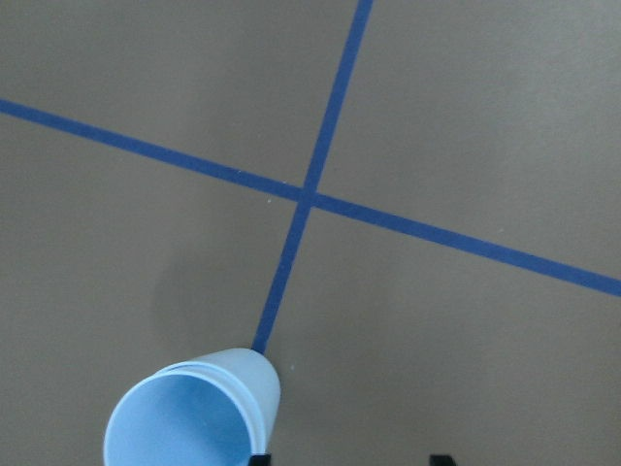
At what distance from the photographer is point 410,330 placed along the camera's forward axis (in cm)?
29.7

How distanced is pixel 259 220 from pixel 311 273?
52 mm

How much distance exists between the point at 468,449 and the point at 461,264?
120 millimetres

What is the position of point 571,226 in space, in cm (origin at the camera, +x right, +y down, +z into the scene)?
(16.7, -0.3, 28.6)

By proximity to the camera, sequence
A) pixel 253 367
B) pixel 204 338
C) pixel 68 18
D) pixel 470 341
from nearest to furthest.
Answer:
pixel 253 367 < pixel 470 341 < pixel 204 338 < pixel 68 18

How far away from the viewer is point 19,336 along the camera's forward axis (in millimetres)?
335

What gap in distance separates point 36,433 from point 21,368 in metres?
0.05

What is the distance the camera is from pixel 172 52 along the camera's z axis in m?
0.33

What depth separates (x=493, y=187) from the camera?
29.4cm

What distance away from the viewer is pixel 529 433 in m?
0.28

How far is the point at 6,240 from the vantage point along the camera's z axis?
340mm

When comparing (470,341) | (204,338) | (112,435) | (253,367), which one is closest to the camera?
(112,435)

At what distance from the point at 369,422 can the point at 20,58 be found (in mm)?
373

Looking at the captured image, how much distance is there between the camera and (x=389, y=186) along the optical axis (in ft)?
0.99

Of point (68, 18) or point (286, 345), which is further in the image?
point (68, 18)

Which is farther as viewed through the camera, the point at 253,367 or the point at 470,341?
the point at 470,341

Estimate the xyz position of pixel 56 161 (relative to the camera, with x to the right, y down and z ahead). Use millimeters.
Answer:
(-191, -53, 336)

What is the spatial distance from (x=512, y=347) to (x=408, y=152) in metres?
0.14

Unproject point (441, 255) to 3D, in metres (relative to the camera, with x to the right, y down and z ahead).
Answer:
(0.087, 0.016, 0.296)

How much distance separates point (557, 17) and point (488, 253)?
0.16m

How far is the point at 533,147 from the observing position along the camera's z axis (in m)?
0.29

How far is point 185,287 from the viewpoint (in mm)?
319

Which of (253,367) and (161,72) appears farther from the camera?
(161,72)
